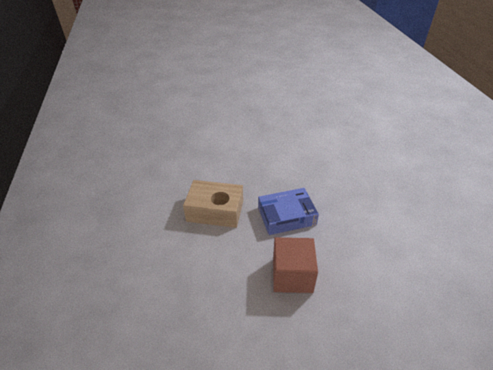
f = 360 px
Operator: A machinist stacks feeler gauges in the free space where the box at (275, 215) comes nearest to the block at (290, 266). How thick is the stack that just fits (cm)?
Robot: 3.5
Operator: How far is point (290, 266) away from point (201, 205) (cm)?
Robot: 13.8
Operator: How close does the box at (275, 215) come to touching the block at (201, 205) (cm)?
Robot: 2.1
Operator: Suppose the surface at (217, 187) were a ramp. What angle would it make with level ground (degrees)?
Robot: 0
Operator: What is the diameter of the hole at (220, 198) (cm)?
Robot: 2.3
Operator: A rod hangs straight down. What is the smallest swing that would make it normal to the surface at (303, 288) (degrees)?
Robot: 90
